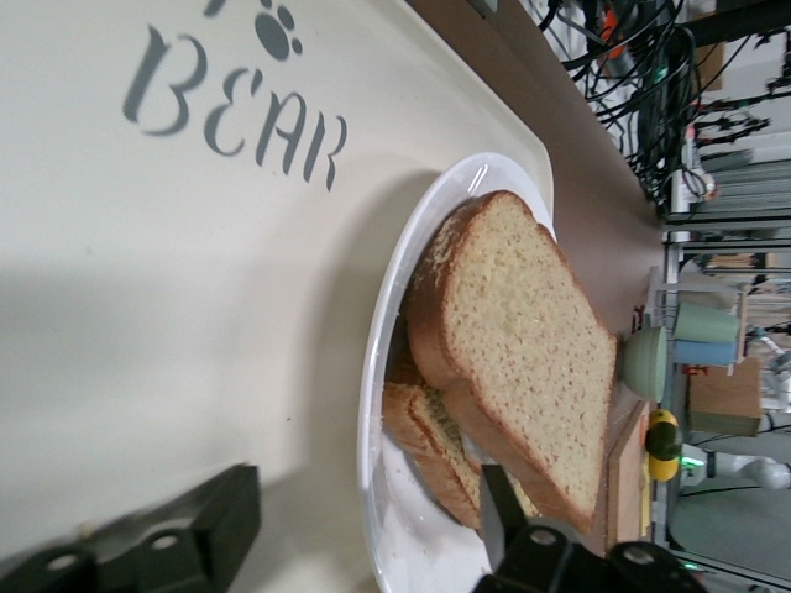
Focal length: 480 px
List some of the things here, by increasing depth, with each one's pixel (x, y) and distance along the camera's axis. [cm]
1. bread slice: [415, 415], 18.5 cm
2. bread slice: [501, 324], 19.1 cm
3. white plate: [414, 546], 20.5 cm
4. green bowl: [643, 366], 74.5 cm
5. wooden cutting board: [628, 500], 77.6 cm
6. green avocado: [663, 440], 92.2 cm
7. yellow fruit: [660, 471], 97.4 cm
8. yellow fruit: [658, 415], 97.9 cm
9. green cup: [695, 323], 98.1 cm
10. blue cup: [686, 351], 102.2 cm

